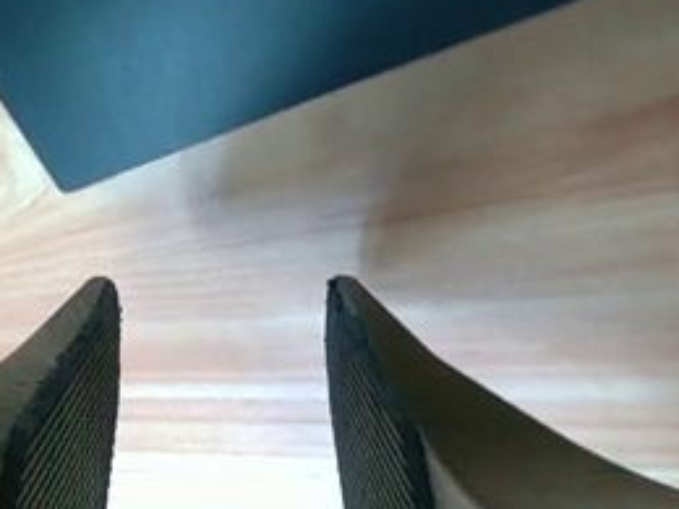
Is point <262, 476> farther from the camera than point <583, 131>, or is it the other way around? Point <262, 476>
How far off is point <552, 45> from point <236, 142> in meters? 0.048 m
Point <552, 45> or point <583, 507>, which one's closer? Point <583, 507>
